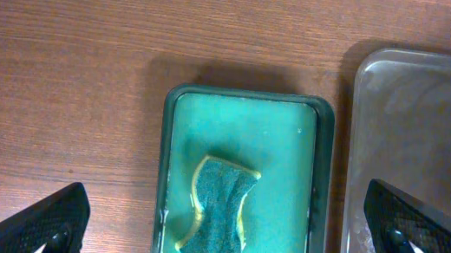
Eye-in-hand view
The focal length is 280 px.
Lining my fingers up with the small green tray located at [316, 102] takes a sideways move of 10.2 cm to the right.
